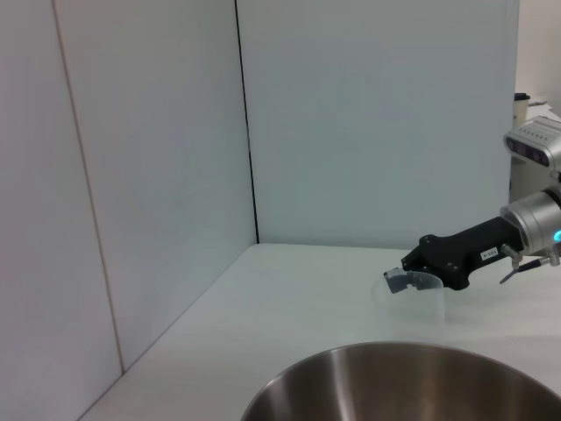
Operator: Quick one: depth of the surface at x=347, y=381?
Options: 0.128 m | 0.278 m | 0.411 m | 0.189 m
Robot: 0.411 m
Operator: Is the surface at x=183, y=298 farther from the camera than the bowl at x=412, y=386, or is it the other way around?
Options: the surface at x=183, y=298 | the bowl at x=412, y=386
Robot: the surface at x=183, y=298
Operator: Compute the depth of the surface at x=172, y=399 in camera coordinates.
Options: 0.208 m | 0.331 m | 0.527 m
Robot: 0.527 m
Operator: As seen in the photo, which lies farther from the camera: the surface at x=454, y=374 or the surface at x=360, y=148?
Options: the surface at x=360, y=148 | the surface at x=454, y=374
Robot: the surface at x=360, y=148
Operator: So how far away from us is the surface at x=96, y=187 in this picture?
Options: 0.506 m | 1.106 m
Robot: 0.506 m
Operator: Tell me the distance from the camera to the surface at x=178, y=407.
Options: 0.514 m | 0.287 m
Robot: 0.514 m
